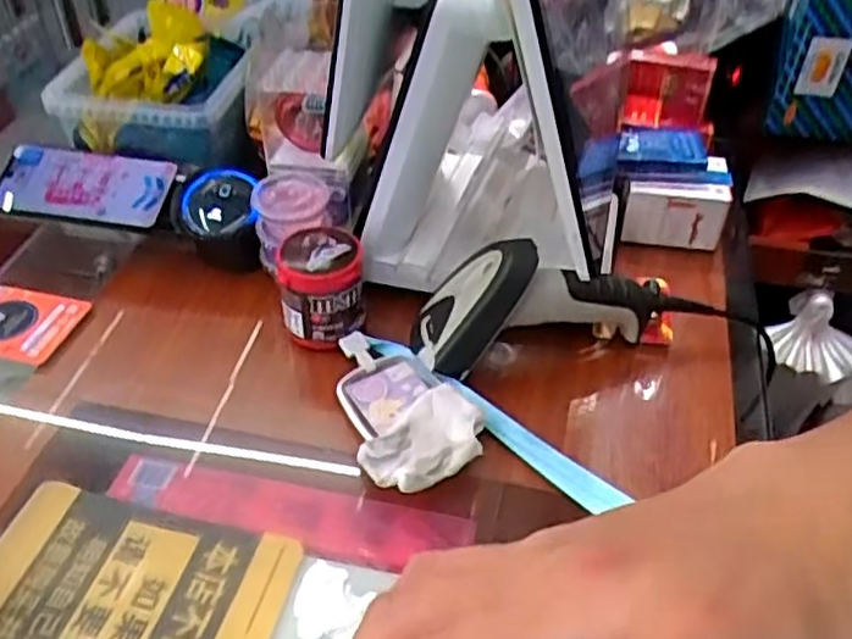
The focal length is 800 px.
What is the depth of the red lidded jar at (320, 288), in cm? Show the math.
Opposite edges: (320, 227), (320, 349)
Real size ≈ 9.8 cm
Apparent size = 349 - 227 = 122 px
Depth = focal length * real size / apparent size = 800 * 9.8 / 122 = 64.3 cm
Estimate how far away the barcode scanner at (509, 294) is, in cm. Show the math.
Opposite edges: (410, 336), (614, 293)
Real size ≈ 15.4 cm
Apparent size = sqrt((614 - 410)^2 + (336 - 293)^2) = 208 px
Depth = focal length * real size / apparent size = 800 * 15.4 / 208 = 59.2 cm
